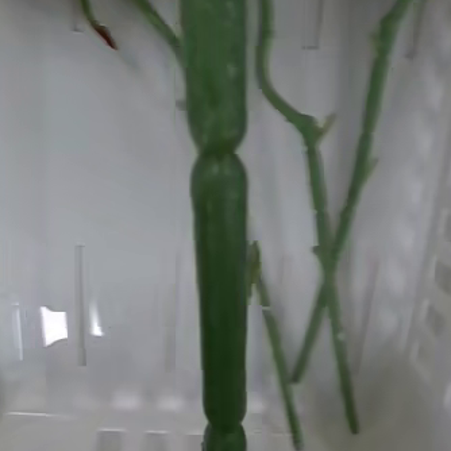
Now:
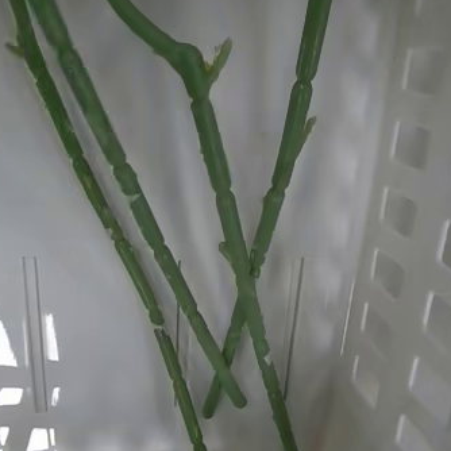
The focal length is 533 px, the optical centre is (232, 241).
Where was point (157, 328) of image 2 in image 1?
[265, 309]
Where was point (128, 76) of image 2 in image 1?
[257, 123]
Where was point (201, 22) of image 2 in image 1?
[312, 86]
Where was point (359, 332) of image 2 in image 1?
[419, 322]
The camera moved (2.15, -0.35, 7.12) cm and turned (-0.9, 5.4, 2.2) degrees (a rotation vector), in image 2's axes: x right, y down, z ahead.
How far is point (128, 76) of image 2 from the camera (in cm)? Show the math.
In image 1: (257, 123)
Lens distortion: small
Without the rotation = (257, 123) rotated by (0.9, -5.4, -2.2) degrees = (202, 114)
Disparity in x = 202 - 128 = 74 px
Pixels from centre = 202 - 232 = -30 px
Depth = (focal length * move right - pixels from centre * move ahead) / disparity = (533 * 2.15 - (-30) * 7.12) / 74 = (1145.95 - (-213.6)) / 74 = 1359.55 / 74 = 18.4 cm
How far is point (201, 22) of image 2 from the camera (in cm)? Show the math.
In image 1: (312, 86)
Lens distortion: small
Without the rotation = (312, 86) rotated by (0.9, -5.4, -2.2) degrees = (255, 76)
Disparity in x = 255 - 201 = 54 px
Pixels from centre = 255 - 232 = 23 px
Depth = (focal length * move right - pixels from centre * move ahead) / disparity = (533 * 2.15 - 23 * 7.12) / 54 = (1145.95 - 163.76) / 54 = 982.19 / 54 = 18.2 cm
